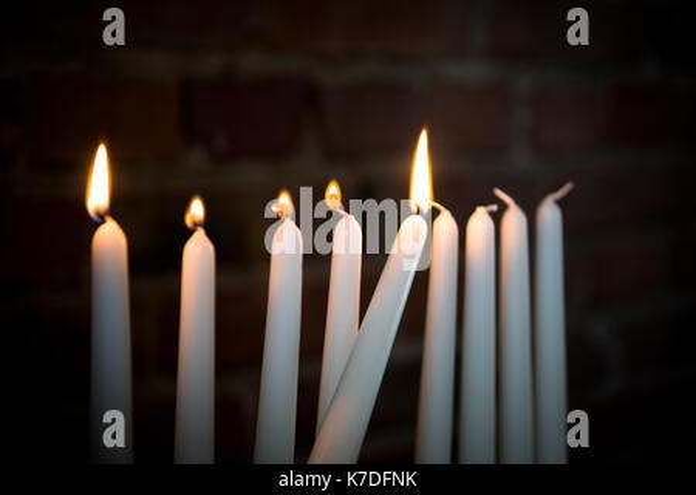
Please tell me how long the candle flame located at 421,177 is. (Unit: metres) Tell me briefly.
Roughly 0.04 m at its longest.
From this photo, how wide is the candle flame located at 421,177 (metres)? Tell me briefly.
About 0.01 m across.
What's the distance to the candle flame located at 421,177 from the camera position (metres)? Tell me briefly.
About 0.56 m.
